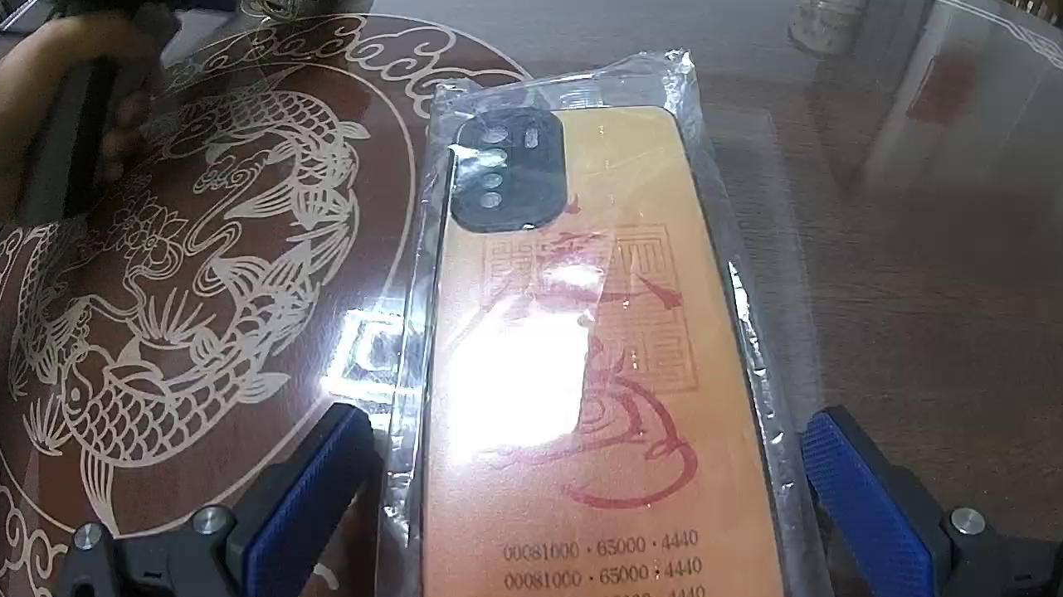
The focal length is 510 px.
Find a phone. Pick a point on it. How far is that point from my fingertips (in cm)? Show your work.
Where the fingertips would meet: pixel (588, 402), depth: about 12.9 cm
Phone: pixel (597, 515), depth: about 8.7 cm
Forward = object depth - fingertip depth = 8.7 - 12.9 = -4.2 cm
Right of the fingertips: about 0.1 cm
Down from the fingertips: about 1.1 cm
Distance = sqrt(forward^2 + right^2 + down^2) = sqrt((-4.2)^2 + 0.1^2 + 1.1^2) = 4.3 cm
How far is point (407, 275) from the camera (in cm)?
13.9
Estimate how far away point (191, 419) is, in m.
0.109
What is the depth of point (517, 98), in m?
0.163
